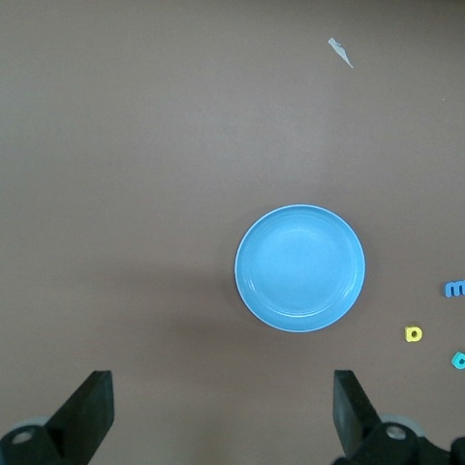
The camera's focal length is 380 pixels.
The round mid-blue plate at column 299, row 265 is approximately 7.8in in width.
